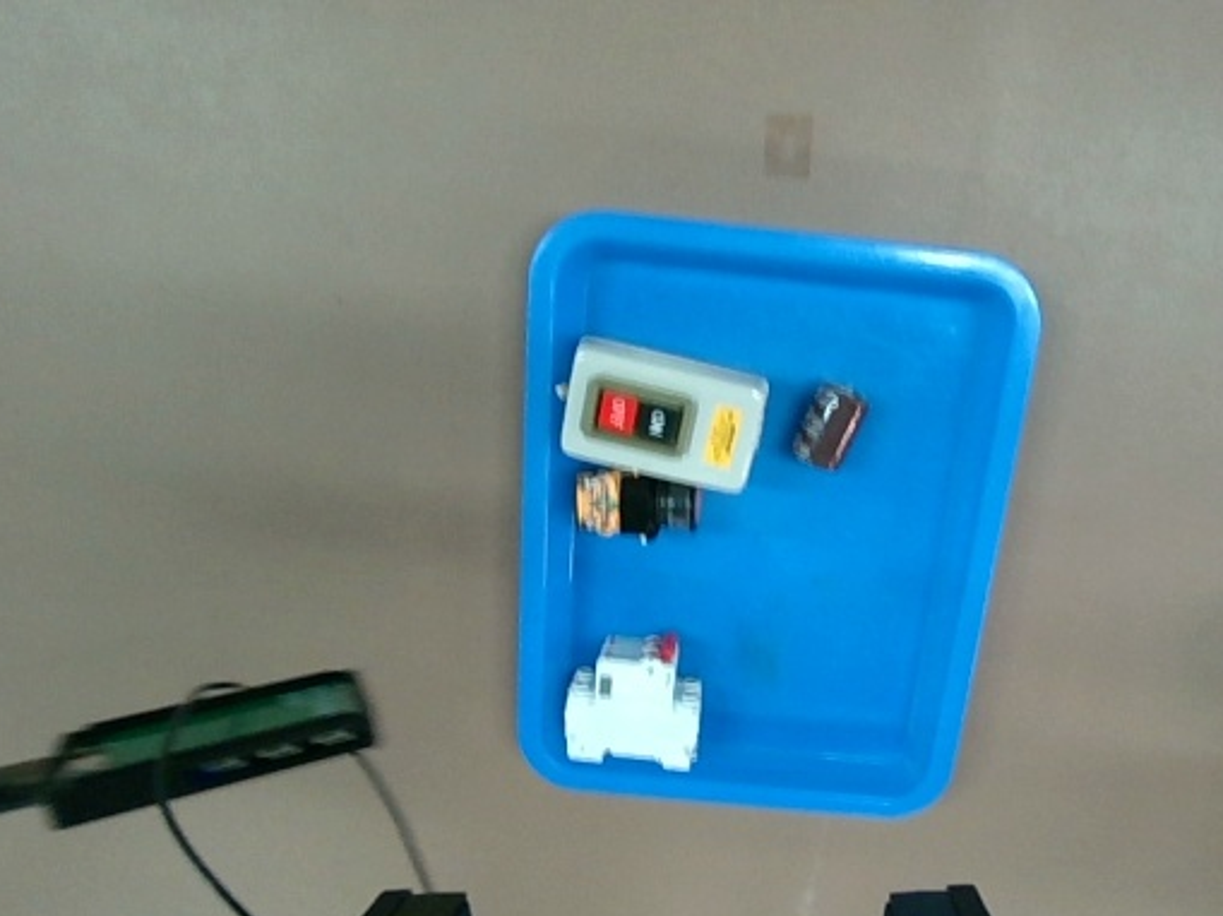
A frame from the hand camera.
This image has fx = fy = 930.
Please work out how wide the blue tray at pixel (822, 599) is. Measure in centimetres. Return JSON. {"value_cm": 26.0}
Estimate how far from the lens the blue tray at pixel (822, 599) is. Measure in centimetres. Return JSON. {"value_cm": 55.9}
